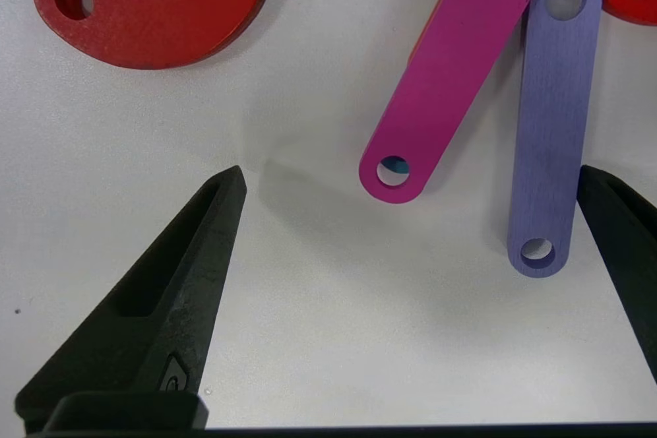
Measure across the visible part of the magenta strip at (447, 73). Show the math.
Actual size ≈ 2.1 cm
Edges: (410, 54), (479, 90)
Size in pixels = √((479 - 410)² + (90 - 54)²) = 78 px
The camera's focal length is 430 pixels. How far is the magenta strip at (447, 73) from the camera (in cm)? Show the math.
Distance from the camera = focal length × actual size / size in pixels = 430 × 2.1 / 78 = 11.6 cm
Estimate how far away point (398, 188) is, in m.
0.124
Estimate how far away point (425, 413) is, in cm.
15.9
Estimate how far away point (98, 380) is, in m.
0.063
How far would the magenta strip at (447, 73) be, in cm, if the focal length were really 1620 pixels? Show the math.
Distance from the camera = focal length × actual size / size in pixels = 1620 × 2.1 / 78 = 43.6 cm
